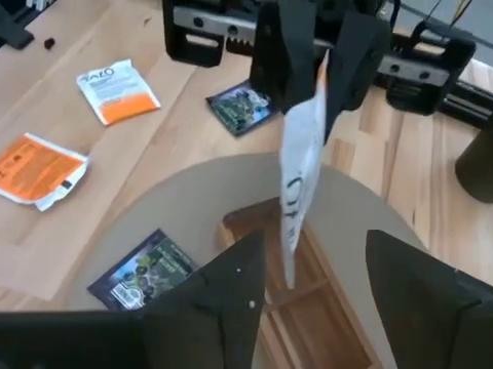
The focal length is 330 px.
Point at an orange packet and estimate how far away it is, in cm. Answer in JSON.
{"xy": [35, 173], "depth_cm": 31.3}
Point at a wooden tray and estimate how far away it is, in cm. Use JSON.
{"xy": [313, 337], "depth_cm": 30.4}
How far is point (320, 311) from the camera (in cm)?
31.4
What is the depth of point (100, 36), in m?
0.42
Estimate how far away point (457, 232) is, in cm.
41.8
